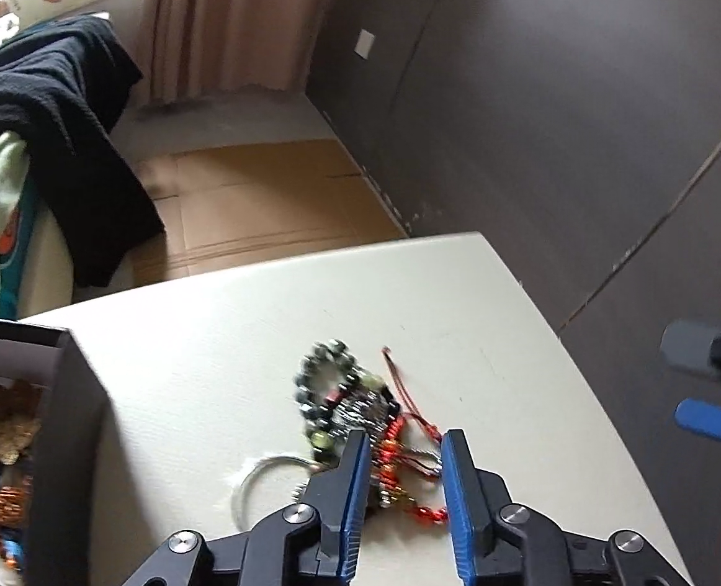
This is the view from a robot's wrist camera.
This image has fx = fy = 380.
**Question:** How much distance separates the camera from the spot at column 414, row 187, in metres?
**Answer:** 0.956

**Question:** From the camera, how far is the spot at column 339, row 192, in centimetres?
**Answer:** 107.5

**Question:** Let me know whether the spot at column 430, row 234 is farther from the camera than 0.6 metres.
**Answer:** Yes.

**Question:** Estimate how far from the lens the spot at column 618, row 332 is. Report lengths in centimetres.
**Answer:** 51.6

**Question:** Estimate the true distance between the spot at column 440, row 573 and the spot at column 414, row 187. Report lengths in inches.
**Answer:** 36.0

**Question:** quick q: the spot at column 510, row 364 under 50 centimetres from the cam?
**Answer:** Yes.

